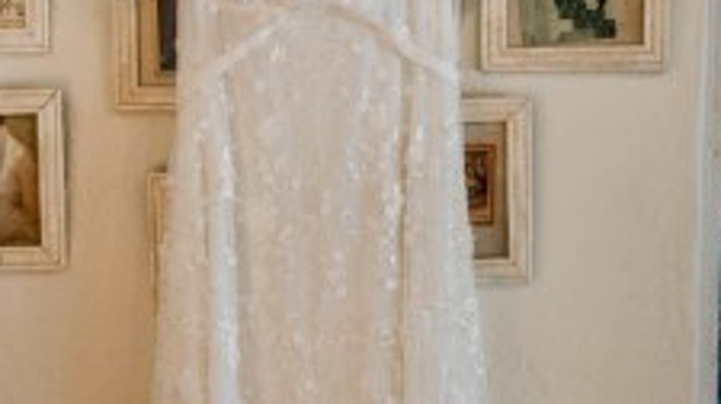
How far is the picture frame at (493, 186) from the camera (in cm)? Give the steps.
Edges: (498, 93), (497, 279)
Real size ≈ 27.2 cm
Size in pixels = √((498 − 497)² + (279 − 93)²) = 186 px
Focal length ≈ 2000 px
Distance from the camera = focal length × real size / size in pixels = 2000 × 27.2 / 186 = 292.5 cm
